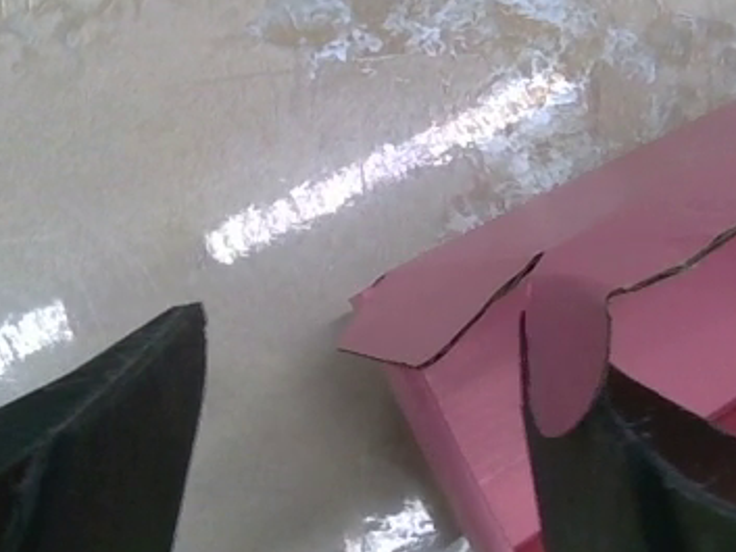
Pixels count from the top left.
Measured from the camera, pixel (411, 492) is 9.1 in away.
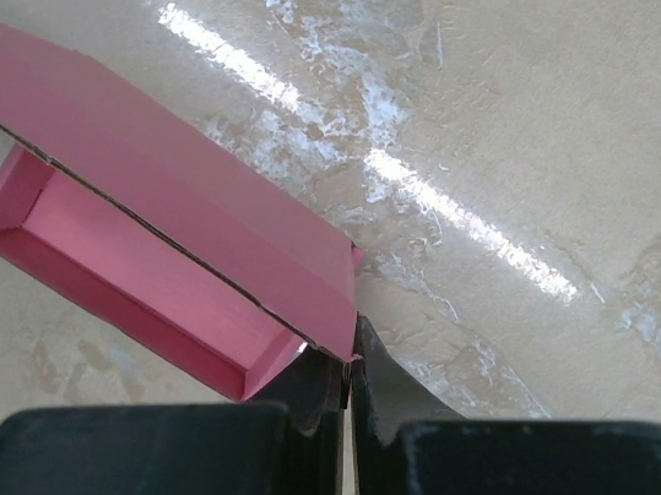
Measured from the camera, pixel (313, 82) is 8.7 in away.
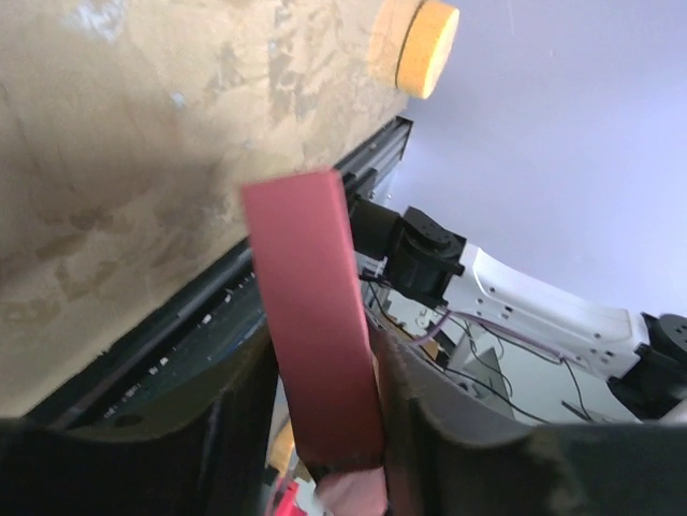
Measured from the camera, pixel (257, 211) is 4.4 in away.
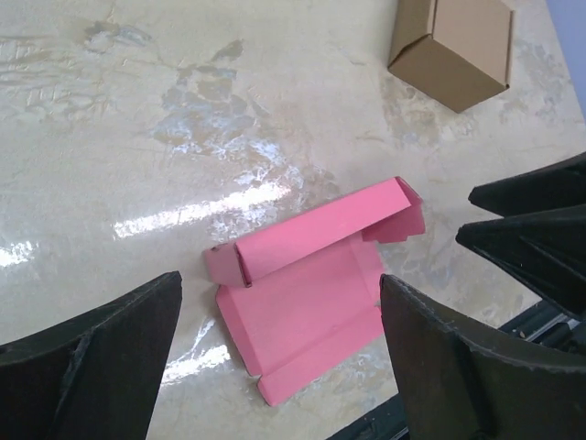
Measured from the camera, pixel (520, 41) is 19.6 in away.
